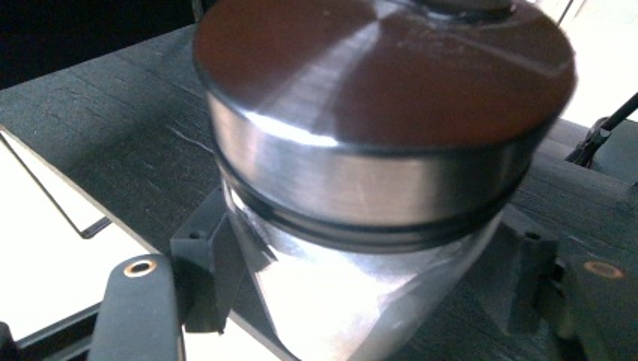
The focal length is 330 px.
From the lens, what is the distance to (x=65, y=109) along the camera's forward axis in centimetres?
25.1

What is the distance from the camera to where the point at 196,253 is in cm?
7.0

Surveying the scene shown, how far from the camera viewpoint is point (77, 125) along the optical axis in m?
0.238

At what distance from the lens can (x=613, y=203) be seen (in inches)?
8.74

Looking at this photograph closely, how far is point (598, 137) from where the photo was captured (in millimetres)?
812

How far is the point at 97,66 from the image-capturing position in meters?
0.303

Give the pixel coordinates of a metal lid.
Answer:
(382, 98)

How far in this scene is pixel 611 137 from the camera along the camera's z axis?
0.791m

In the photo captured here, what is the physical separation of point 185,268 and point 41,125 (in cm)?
24.6

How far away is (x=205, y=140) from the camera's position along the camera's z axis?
9.22 inches

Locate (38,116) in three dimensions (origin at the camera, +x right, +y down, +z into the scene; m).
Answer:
(-0.210, -0.048, 0.243)

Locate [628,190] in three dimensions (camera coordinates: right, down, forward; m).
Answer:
(0.222, 0.007, 0.233)
